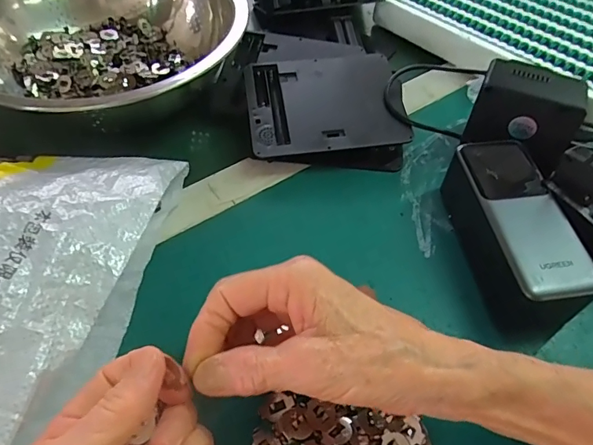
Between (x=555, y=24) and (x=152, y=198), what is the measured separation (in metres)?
0.46

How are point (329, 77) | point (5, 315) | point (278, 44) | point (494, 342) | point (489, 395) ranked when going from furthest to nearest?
point (278, 44) → point (329, 77) → point (494, 342) → point (5, 315) → point (489, 395)

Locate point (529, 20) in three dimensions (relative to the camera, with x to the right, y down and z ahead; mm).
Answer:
(255, -221, 486)

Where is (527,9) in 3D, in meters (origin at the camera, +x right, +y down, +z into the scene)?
(0.262, -0.241, 0.503)

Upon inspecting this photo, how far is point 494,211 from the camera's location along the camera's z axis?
0.30 m

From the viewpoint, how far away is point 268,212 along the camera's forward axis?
357 mm

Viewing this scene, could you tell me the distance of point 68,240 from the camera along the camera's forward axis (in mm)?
256

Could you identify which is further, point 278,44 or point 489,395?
point 278,44

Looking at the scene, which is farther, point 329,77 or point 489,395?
point 329,77

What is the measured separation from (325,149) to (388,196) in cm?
6.5

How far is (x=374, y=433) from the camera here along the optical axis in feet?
0.82

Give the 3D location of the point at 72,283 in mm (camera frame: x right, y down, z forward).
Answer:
(-121, 33, 249)

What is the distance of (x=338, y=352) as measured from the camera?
0.19 m

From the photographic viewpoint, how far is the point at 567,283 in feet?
0.85

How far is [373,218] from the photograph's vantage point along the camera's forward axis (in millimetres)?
352

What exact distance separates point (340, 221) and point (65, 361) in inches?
8.11

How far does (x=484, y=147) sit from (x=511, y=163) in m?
0.02

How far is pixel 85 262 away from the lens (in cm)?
25.5

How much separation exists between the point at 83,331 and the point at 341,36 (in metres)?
0.38

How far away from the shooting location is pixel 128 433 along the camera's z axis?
0.19 metres

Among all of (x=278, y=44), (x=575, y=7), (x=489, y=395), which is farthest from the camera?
(x=575, y=7)

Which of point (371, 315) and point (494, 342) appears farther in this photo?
point (494, 342)

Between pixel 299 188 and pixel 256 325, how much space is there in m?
0.15
